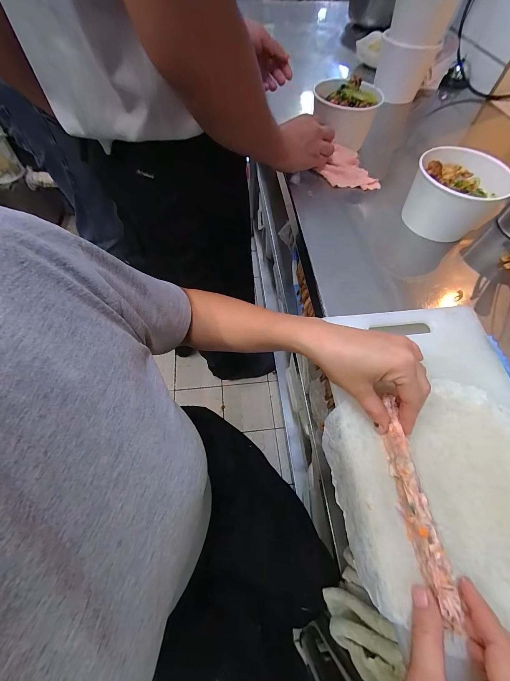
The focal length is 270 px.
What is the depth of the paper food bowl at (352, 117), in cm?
56.3
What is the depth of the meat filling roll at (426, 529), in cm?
24.9
